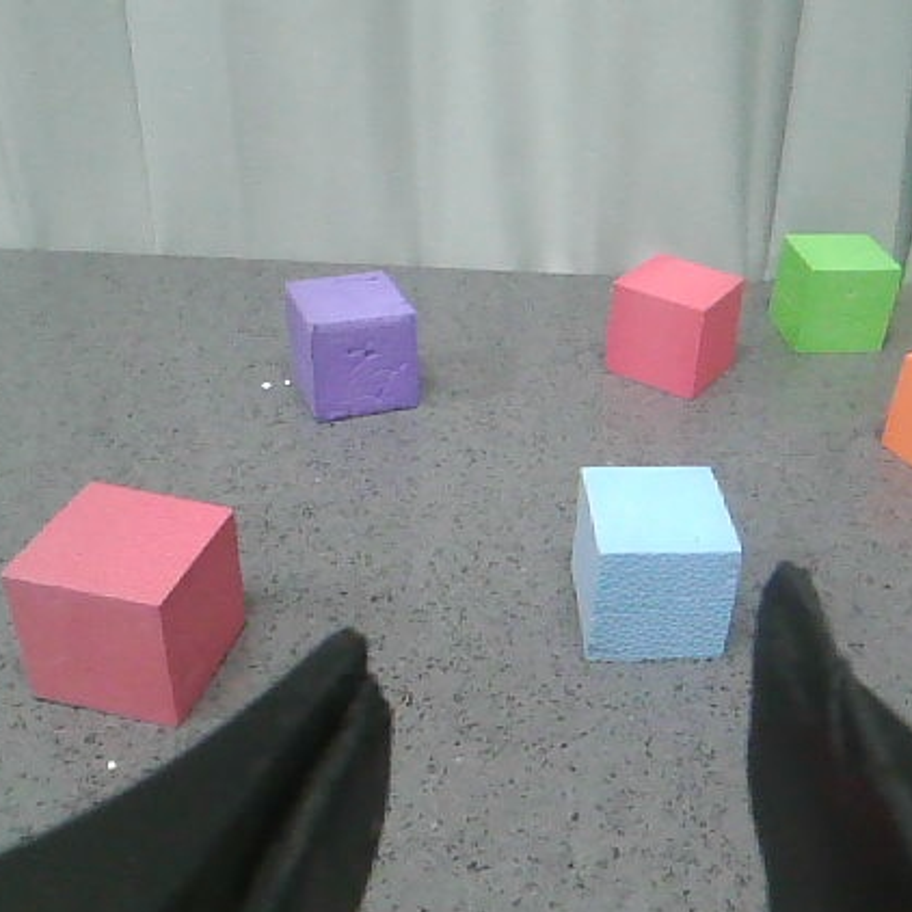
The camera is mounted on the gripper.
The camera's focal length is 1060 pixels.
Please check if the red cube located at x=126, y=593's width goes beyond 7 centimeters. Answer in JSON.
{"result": true}
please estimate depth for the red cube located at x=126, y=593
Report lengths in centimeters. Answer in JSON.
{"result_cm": 37.0}
